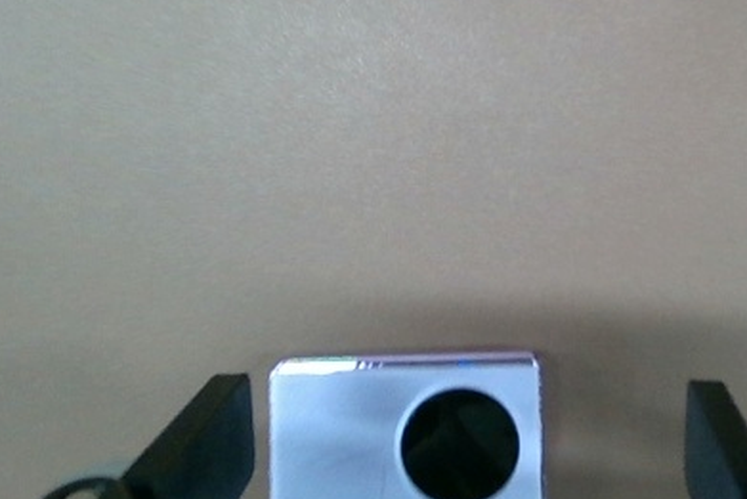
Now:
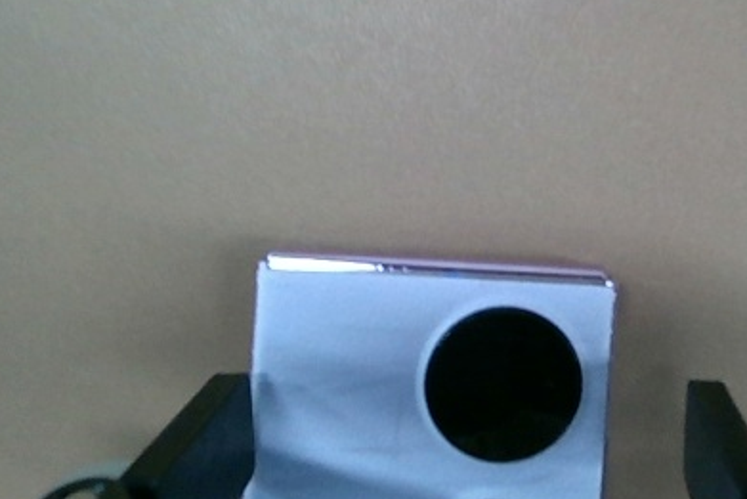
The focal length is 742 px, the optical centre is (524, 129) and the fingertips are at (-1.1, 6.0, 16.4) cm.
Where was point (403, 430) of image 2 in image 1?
[387, 488]
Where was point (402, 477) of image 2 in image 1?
out of view
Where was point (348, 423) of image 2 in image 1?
[345, 487]
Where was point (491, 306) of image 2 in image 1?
[447, 388]
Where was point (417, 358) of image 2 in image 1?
[394, 431]
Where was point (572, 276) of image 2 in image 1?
[506, 359]
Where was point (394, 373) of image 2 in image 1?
[378, 445]
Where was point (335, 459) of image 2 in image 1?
out of view
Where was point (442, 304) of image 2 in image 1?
[410, 389]
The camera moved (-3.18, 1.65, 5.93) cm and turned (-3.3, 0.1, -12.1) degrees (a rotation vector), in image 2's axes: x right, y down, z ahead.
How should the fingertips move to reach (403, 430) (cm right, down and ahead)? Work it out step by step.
In image 1: (387, 488)
Lens distortion: small
Without the rotation = (387, 488) rotated by (3.3, -0.1, 12.1) degrees = (323, 402)
Shift in x = 323 − 403 = -80 px
Pixels from centre = 323 − 524 = -201 px
Depth = (focal length × move right − pixels from centre × move ahead) ÷ shift = (742 × (-3.18) − (-201) × 5.93) ÷ (-80) = (-2359.56 − (-1191.93)) ÷ (-80) = -1167.63 ÷ (-80) = 14.6 cm
Right of the camera = (x − centre x) × depth ÷ focal length = (403 − 524) × 14.6 ÷ 742 = -2.4 cm
Down from the camera = (y − centre y) × depth ÷ focal length = (430 − 129) × 14.6 ÷ 742 = 5.9 cm
From the fingertips = (right, down, depth) − fingertips = (-2.4, 5.9, 14.6) − (-1.1, 6.0, 16.4) = (-1.3, -0.1, -1.8) cm
Between the fingers? yes
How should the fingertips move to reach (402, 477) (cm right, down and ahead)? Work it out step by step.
In image 1: out of view, so can't triangulate
Estimated depth ≈ 15.1 cm
Right of the camera = (x − centre x) × depth ÷ focal length = (402 − 524) × 15.1 ÷ 742 = -2.5 cm
Down from the camera = (y − centre y) × depth ÷ focal length = (477 − 129) × 15.1 ÷ 742 = 7.1 cm
From the fingertips = (right, down, depth) − fingertips = (-2.5, 7.1, 15.1) − (-1.1, 6.0, 16.4) = (-1.4, 1.1, -1.3) cm
Between the fingers? yes
